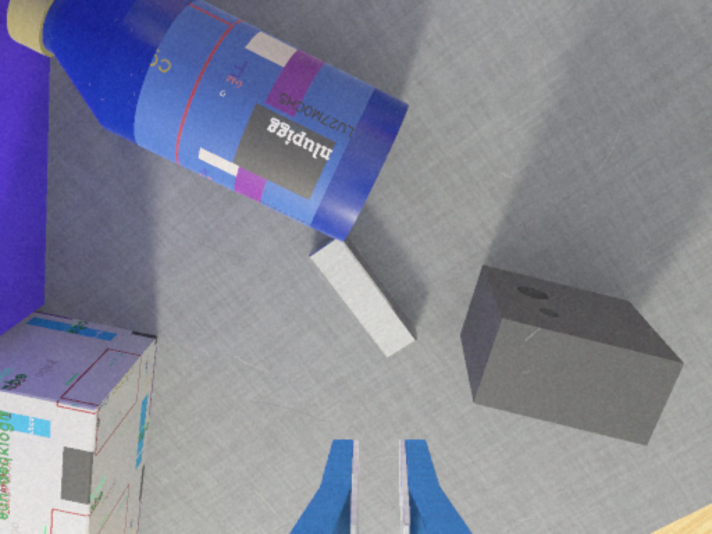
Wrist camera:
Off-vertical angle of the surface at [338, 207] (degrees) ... 67
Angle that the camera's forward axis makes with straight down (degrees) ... 19
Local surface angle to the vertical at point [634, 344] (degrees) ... 0
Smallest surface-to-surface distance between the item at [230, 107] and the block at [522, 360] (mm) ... 67
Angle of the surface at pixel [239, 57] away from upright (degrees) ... 48
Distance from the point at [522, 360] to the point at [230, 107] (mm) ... 147
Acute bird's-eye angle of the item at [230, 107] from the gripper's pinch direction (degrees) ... 27
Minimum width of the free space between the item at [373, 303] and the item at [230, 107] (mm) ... 9
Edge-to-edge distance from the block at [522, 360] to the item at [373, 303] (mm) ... 22
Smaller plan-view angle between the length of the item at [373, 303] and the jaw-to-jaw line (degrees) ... 55
